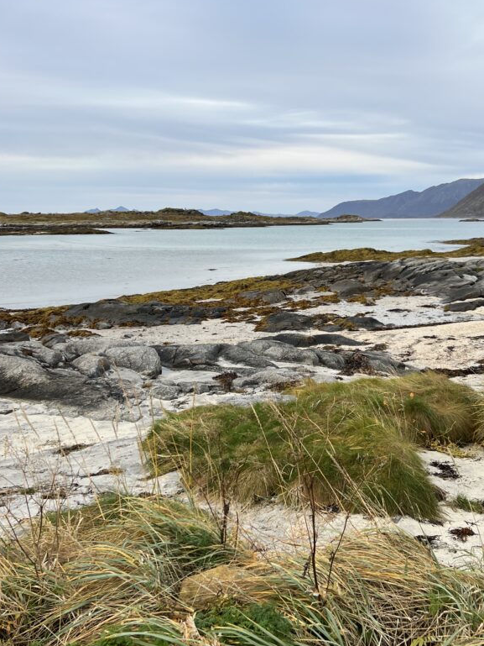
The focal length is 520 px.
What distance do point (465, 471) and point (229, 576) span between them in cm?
363

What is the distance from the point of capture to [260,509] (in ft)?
16.9

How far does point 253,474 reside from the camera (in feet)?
18.2

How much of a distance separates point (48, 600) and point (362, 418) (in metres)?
4.03

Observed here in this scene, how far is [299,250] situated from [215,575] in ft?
199

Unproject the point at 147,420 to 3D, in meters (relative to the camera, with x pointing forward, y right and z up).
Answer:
(8.91, -1.57, -1.62)

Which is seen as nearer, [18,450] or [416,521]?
[416,521]

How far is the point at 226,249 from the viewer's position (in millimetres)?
65953

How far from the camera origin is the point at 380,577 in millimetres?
3064

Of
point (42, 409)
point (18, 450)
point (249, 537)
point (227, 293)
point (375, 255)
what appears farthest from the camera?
point (375, 255)

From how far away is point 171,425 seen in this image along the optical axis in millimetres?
6976

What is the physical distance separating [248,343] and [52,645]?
1155 centimetres

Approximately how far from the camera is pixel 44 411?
33.2 ft

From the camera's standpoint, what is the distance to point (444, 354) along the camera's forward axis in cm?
1234

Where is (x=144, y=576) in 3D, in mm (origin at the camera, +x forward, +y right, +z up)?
(3150, -562, -1474)

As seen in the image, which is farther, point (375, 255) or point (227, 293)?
point (375, 255)

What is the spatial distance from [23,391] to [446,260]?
77.5ft

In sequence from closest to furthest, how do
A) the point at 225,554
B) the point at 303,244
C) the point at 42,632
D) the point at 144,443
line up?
the point at 42,632
the point at 225,554
the point at 144,443
the point at 303,244

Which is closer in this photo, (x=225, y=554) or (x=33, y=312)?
(x=225, y=554)

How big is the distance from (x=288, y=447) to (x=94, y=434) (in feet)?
13.4

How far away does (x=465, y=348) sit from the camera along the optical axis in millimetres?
12689

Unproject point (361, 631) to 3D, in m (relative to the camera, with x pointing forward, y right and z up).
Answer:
(2.79, 0.63, -1.62)

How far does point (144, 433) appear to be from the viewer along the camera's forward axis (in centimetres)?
785
